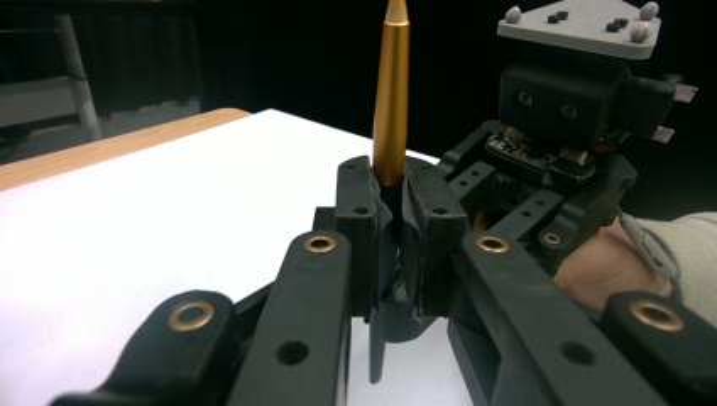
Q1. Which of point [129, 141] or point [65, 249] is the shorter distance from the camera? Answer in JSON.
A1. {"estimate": "point [65, 249]"}

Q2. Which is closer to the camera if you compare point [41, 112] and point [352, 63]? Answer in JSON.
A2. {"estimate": "point [352, 63]"}

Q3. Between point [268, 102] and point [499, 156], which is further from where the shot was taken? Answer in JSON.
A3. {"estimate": "point [268, 102]"}

